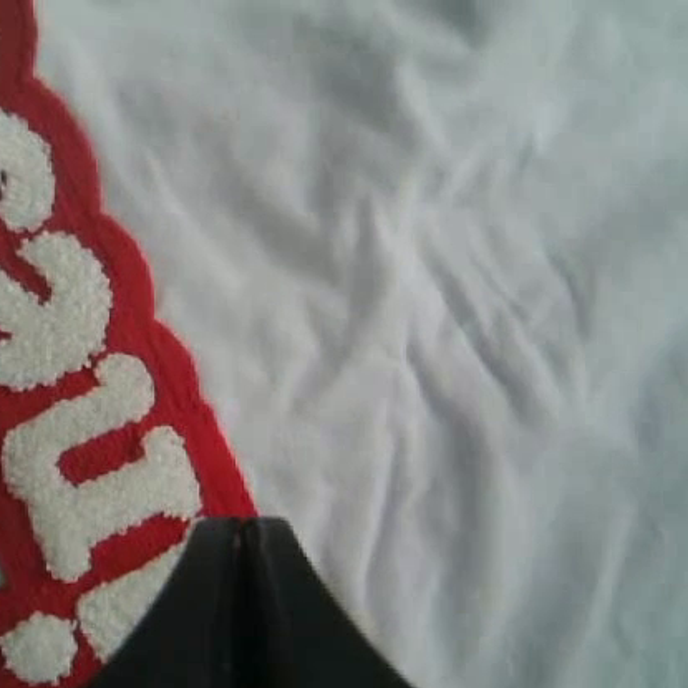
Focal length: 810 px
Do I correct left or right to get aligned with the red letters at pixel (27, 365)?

Left, I think.

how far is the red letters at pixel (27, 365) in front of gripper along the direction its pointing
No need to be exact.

The red letters at pixel (27, 365): 0.10 meters.

